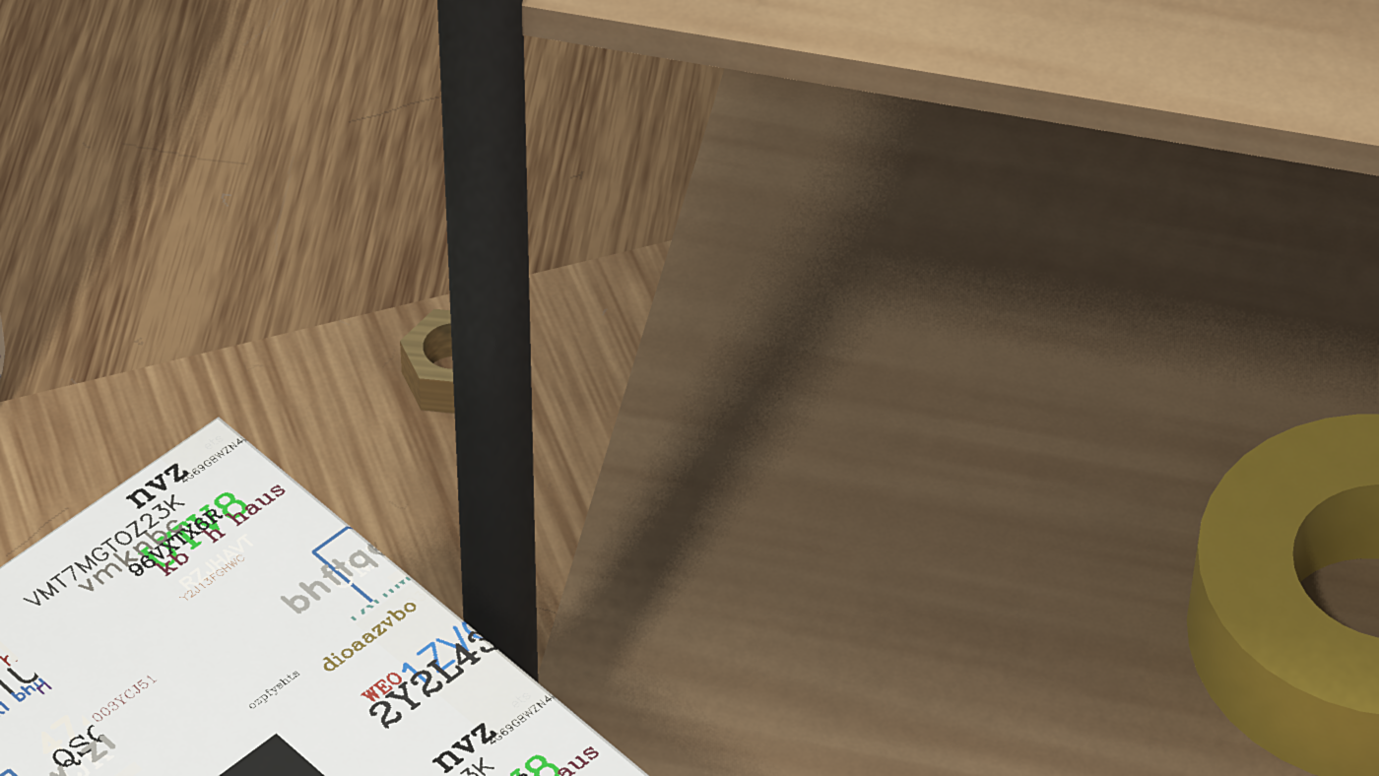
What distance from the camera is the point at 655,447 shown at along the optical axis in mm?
761

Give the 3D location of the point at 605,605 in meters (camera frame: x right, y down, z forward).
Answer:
(-0.014, 0.035, 0.738)

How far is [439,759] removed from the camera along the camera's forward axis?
601 millimetres

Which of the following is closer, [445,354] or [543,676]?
[543,676]

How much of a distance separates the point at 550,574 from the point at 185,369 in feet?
0.255

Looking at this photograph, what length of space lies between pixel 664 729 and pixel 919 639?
0.045 m

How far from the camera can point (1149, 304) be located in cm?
78.3

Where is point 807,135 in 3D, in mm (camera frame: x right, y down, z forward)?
(21, -45, 810)

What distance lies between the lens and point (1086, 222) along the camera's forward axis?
31.35 inches

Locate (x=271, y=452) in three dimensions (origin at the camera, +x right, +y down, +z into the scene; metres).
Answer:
(-0.071, 0.011, 0.766)

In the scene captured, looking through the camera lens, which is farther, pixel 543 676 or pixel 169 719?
pixel 543 676

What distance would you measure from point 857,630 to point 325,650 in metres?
0.144

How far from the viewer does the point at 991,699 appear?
726 millimetres

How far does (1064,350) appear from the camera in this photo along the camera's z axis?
0.776m

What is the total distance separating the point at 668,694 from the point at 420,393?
7.7 cm

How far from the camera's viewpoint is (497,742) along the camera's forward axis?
0.603 m

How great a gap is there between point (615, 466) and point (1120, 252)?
0.332 ft

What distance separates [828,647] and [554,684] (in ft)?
0.148

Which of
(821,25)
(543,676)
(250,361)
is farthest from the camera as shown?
(250,361)

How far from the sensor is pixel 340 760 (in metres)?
0.601

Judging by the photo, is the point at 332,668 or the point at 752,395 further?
the point at 752,395

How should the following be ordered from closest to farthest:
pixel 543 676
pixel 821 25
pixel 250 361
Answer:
1. pixel 821 25
2. pixel 543 676
3. pixel 250 361

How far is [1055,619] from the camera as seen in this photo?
73.7cm
